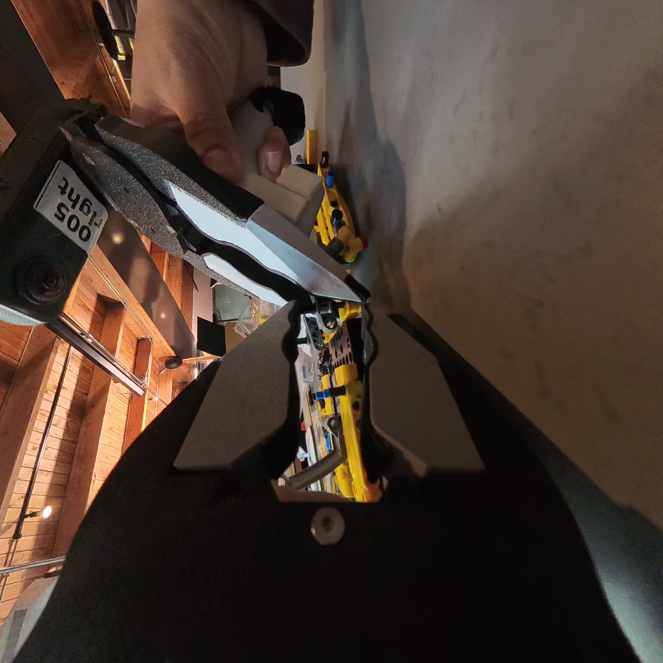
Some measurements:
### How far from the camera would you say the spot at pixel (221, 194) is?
116mm

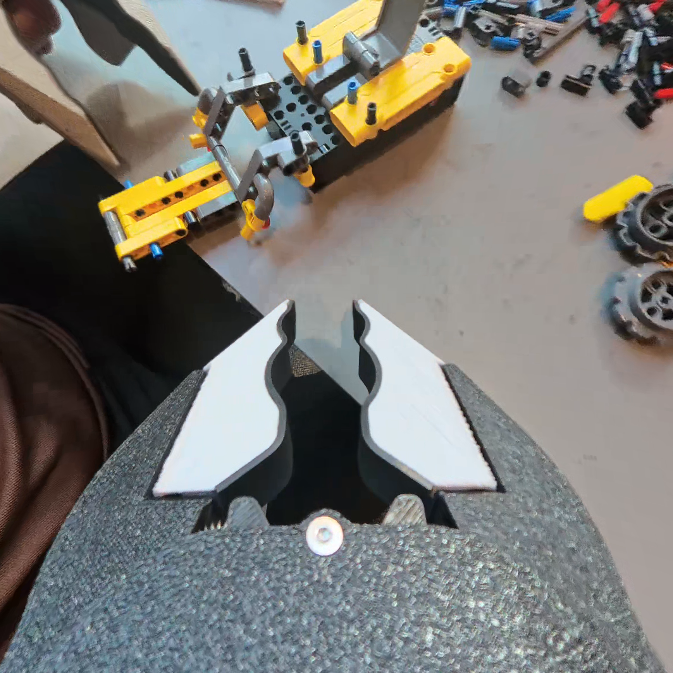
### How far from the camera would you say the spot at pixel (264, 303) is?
176mm

